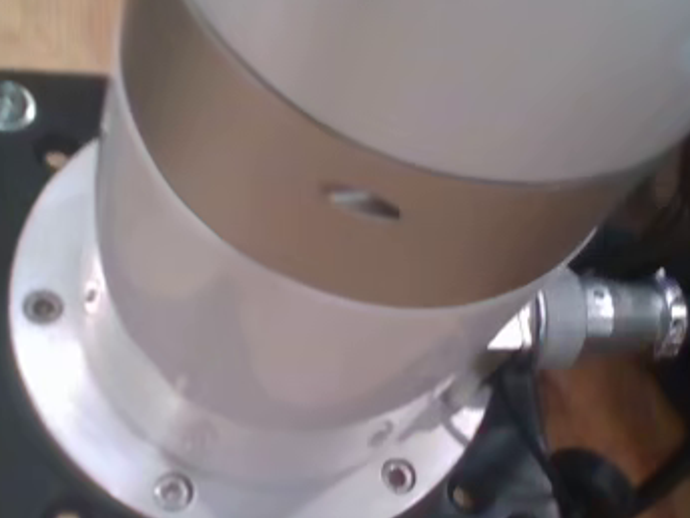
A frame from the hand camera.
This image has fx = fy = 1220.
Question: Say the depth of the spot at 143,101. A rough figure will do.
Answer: 0.19m

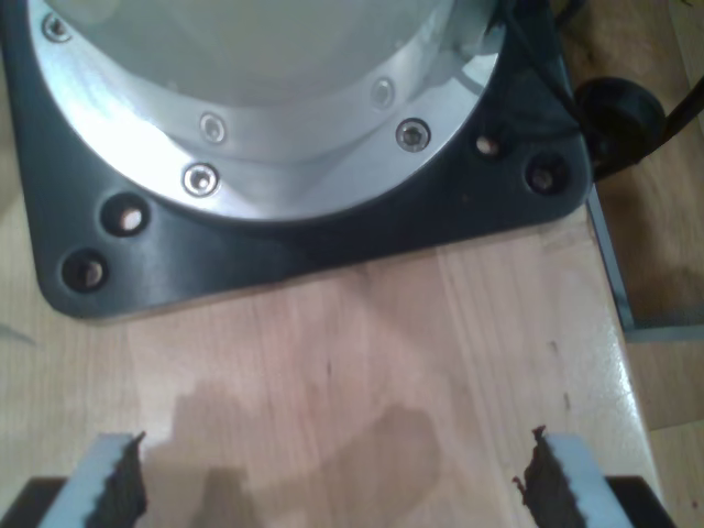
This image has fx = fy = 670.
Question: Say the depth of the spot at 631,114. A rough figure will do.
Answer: 0.17m

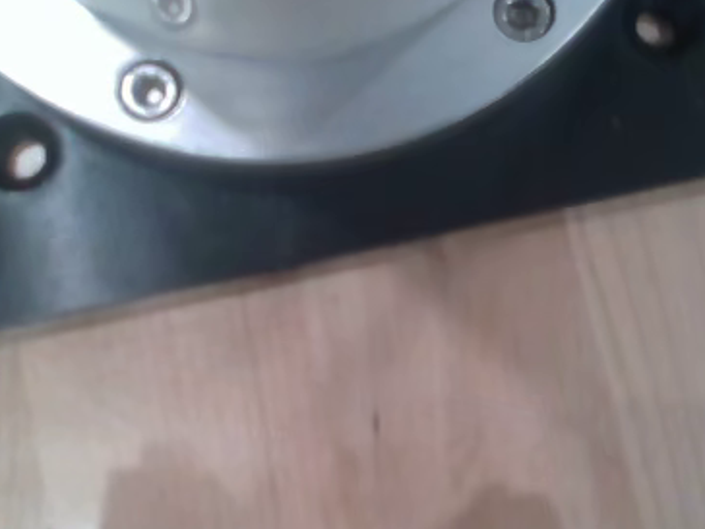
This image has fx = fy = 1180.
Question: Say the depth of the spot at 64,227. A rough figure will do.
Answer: 0.18m

